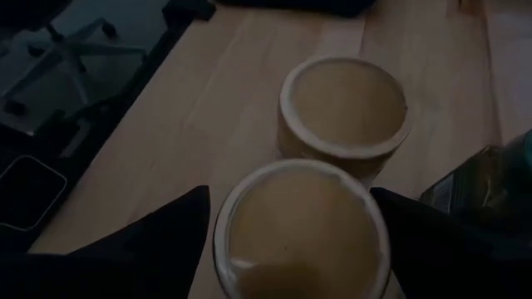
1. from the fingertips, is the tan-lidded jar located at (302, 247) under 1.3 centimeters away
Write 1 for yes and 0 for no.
0
